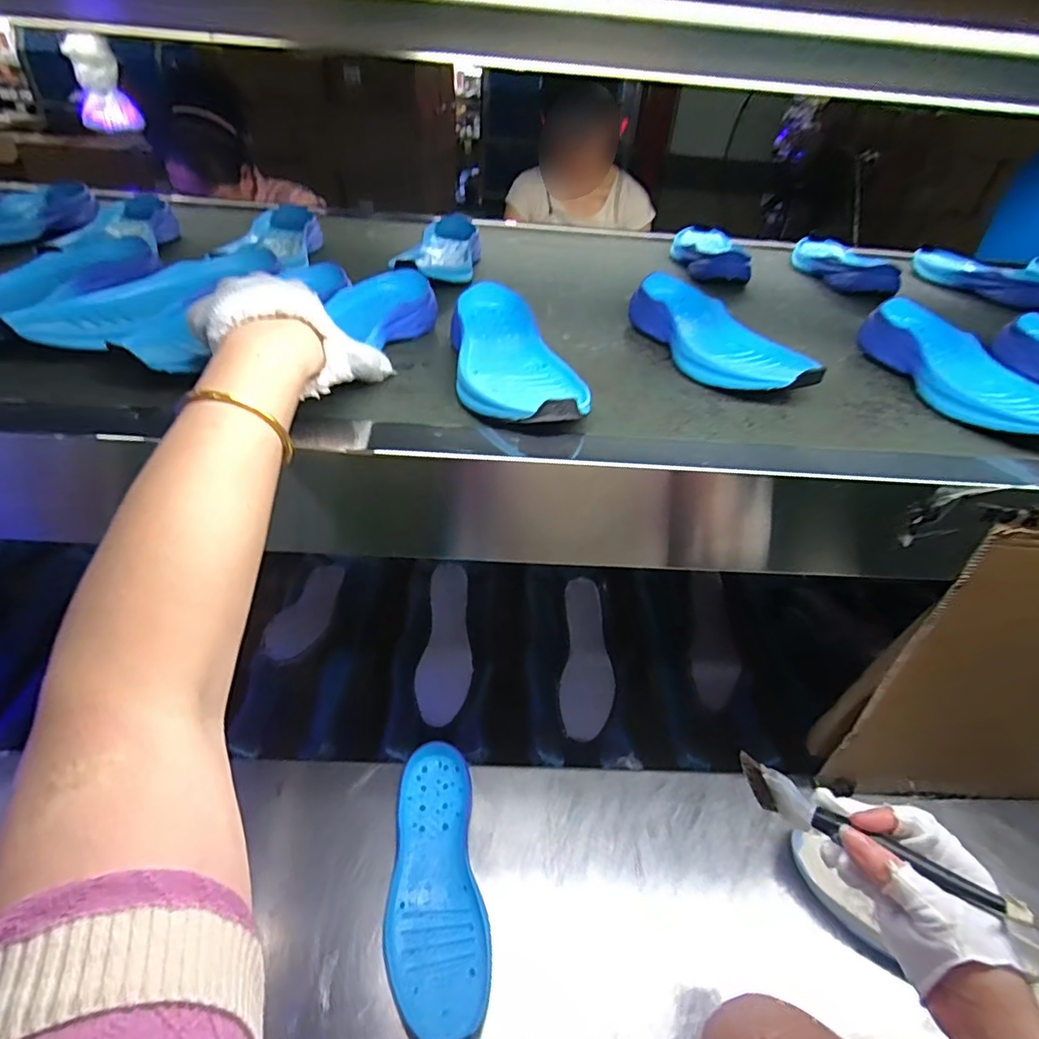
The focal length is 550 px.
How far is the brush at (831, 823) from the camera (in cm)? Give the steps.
Edge pixels: (741, 768), (1034, 927)
Real size across the view: about 22.2 cm
Size in the image = sqrt((1034 - 741)^2 + (927 - 768)^2) = 333 px
Depth = focal length * real size / size in the image = 550 * 22.2 / 333 = 36.7 cm
